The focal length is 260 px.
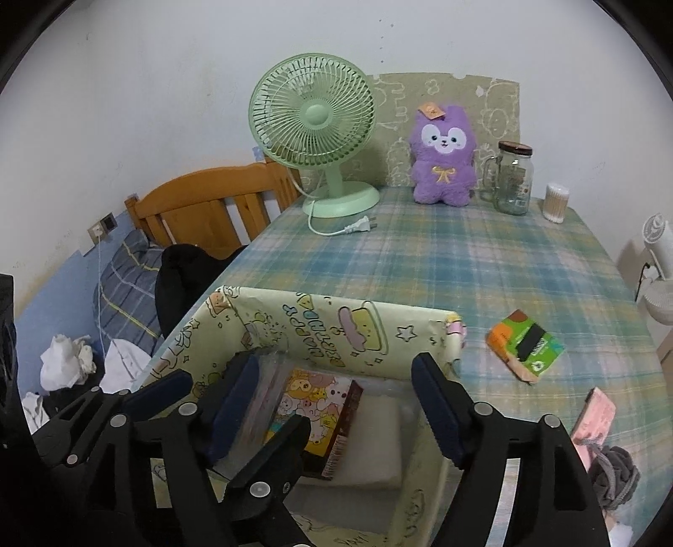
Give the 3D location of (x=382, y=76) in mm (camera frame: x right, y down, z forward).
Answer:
(102, -458, 410)

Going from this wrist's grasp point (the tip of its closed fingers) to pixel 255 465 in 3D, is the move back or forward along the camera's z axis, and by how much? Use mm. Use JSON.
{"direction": "back", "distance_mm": 55}

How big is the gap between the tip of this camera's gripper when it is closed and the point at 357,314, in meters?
0.048

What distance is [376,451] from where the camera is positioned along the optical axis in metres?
0.148

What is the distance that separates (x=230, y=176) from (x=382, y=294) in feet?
2.025

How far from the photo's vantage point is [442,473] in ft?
0.268

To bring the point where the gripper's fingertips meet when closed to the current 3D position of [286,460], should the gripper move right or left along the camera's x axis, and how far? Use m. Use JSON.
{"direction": "left", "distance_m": 0.020}

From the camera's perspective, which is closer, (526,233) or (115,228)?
(526,233)

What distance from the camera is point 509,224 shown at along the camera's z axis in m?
0.385

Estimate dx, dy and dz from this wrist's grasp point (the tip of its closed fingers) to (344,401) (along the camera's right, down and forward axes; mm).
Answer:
(5, 35, 27)

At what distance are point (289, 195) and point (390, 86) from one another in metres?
0.380

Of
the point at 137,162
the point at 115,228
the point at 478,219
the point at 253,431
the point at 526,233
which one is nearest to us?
the point at 253,431

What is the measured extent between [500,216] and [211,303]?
19.48 inches

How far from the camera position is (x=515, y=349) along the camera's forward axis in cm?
19.2

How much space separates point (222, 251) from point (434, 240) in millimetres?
784

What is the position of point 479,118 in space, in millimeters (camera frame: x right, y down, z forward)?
(311, -367, 402)

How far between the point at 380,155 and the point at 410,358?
1.707 ft

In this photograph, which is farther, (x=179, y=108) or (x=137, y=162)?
(x=137, y=162)

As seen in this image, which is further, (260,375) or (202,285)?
(202,285)

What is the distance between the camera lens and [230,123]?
0.577m

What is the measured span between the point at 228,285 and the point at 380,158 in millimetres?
440

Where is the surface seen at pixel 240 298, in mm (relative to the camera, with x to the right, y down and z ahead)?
(-77, 7, 205)

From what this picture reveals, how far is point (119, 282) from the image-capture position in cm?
77.1

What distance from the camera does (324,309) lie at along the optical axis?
18.0cm

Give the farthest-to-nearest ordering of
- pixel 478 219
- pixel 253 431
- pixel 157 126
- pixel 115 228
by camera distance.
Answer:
pixel 115 228, pixel 157 126, pixel 478 219, pixel 253 431

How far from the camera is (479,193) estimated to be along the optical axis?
49.0cm

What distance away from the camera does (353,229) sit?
1.421 ft
